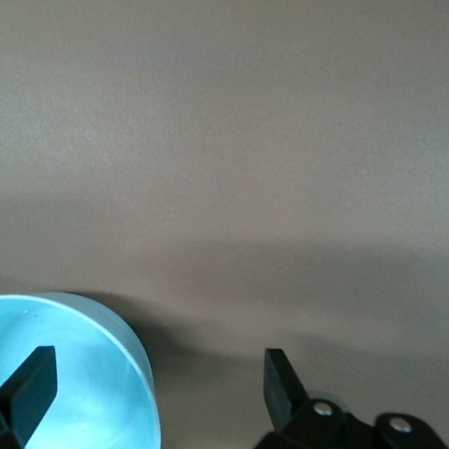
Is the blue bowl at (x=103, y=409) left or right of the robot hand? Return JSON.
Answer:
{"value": "left"}
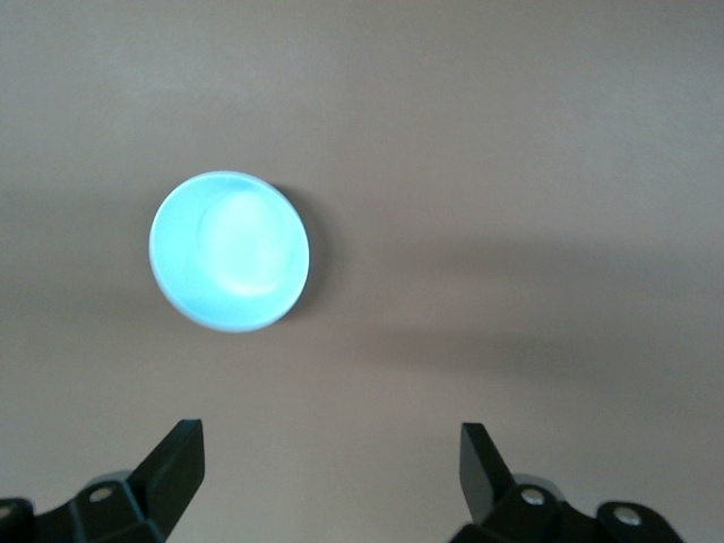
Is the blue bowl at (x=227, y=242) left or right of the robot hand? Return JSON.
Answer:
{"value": "left"}
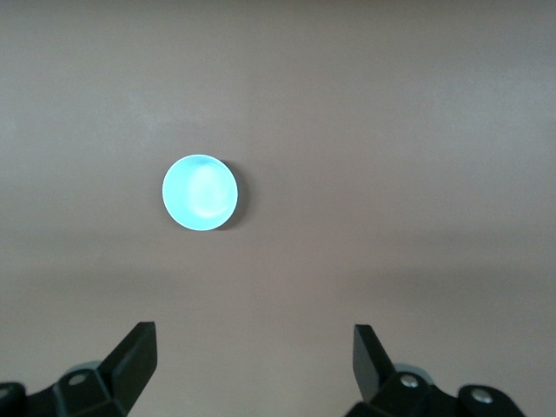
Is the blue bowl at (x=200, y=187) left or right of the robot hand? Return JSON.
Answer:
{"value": "left"}
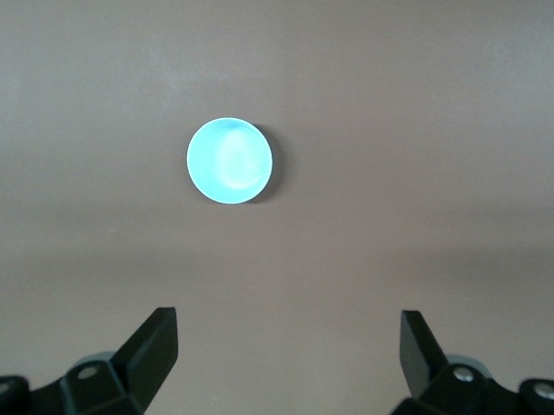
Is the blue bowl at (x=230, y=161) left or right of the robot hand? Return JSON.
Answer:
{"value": "left"}
